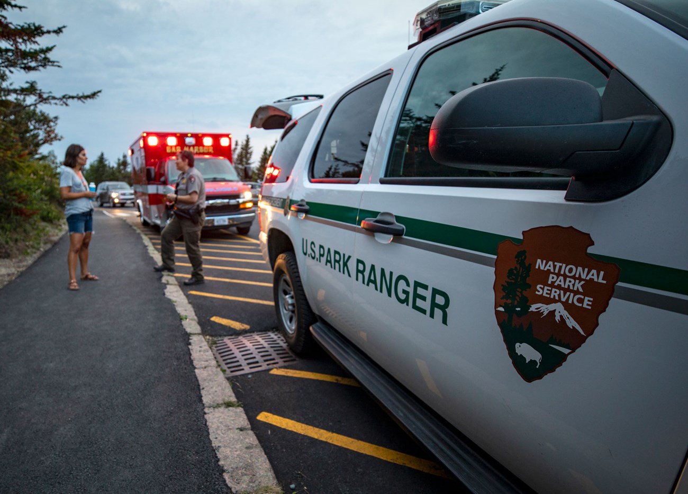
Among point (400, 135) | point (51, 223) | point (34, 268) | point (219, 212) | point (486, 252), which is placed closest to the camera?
point (486, 252)

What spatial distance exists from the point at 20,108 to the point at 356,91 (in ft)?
34.1

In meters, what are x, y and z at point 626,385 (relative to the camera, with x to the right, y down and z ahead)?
(0.69, 0.34, 1.02)

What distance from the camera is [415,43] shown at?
2.20 meters

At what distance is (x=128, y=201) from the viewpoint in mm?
28250

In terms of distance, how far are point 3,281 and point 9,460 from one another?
4.88m

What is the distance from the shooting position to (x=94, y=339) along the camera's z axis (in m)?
3.98

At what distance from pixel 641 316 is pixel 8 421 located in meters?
3.41

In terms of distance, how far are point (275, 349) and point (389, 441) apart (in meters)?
1.58

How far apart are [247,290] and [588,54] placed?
5.15 metres

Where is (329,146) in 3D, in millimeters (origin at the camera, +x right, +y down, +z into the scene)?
(-103, -707, 2965)

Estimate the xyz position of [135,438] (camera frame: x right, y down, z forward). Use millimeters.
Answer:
(-1240, 1137, 2498)

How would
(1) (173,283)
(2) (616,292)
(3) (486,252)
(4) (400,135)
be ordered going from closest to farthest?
1. (2) (616,292)
2. (3) (486,252)
3. (4) (400,135)
4. (1) (173,283)

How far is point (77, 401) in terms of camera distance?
289cm

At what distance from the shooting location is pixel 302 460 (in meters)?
2.36

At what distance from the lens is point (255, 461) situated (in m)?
2.29

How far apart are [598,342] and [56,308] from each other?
5.54 metres

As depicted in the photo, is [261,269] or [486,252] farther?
[261,269]

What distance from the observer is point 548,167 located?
105cm

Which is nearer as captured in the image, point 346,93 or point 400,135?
point 400,135

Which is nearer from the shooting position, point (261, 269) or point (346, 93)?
point (346, 93)

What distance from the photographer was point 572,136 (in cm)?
100

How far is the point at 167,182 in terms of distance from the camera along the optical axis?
10305 mm
